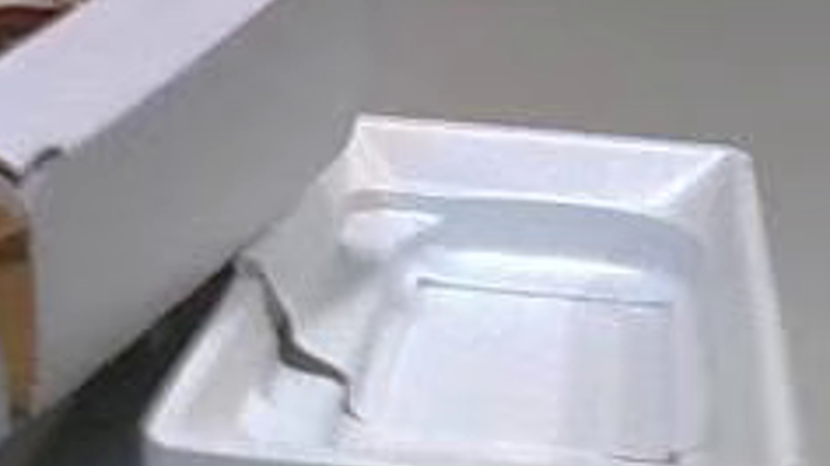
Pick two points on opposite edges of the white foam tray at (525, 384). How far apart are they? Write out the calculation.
Real size ≈ 9.9 cm
Edges: (198, 339), (791, 421)
Size in pixels = √((791 − 198)² + (421 − 339)²) = 599 px
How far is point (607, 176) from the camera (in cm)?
32.9
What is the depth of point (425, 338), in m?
0.30
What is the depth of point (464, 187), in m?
0.34
